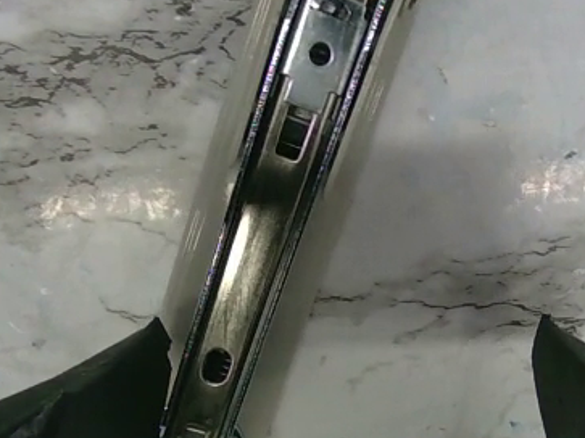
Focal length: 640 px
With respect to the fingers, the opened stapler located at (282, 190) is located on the left.
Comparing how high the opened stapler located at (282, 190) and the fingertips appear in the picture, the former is higher.
